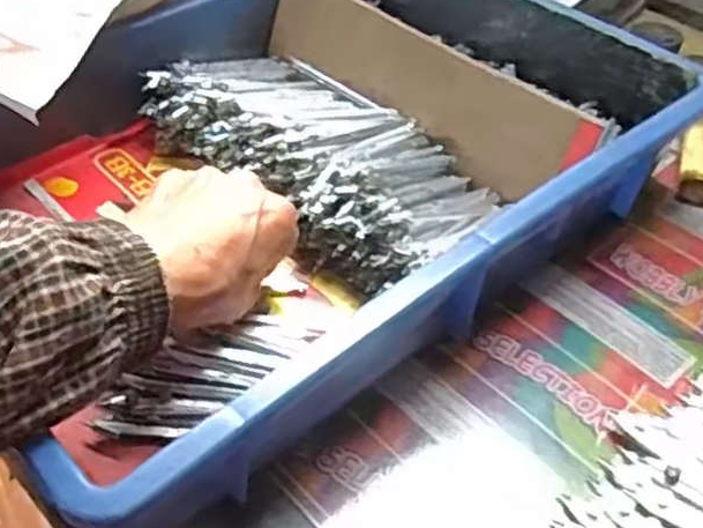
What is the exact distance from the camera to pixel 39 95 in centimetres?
42.5

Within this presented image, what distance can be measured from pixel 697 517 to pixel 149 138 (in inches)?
15.29

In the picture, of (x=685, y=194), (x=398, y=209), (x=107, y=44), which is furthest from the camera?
(x=685, y=194)

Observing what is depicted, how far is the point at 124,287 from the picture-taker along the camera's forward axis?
0.30m

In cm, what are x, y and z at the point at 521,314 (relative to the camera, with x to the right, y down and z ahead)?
(9.2, 2.8, 45.8)

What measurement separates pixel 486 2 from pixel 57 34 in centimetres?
29.3

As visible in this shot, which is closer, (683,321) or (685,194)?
(683,321)

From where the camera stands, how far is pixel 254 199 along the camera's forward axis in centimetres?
37.0

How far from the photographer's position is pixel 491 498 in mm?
381

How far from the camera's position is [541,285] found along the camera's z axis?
47.4 centimetres

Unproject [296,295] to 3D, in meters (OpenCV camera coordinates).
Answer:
(-0.032, 0.018, 0.449)

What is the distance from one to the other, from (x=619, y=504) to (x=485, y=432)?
0.07 m

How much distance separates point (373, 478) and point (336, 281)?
0.12 meters

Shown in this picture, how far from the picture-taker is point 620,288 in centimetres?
48.5

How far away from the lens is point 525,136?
1.557 ft

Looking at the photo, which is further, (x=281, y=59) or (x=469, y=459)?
(x=281, y=59)

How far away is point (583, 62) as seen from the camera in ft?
1.77

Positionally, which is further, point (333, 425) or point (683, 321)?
point (683, 321)

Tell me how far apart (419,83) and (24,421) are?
0.33 meters

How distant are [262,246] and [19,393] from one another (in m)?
0.14

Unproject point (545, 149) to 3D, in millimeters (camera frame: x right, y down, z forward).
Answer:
(107, -64, 468)

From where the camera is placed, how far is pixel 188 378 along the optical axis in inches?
15.13

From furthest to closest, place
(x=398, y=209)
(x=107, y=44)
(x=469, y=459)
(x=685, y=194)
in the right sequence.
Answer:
(x=685, y=194), (x=107, y=44), (x=398, y=209), (x=469, y=459)
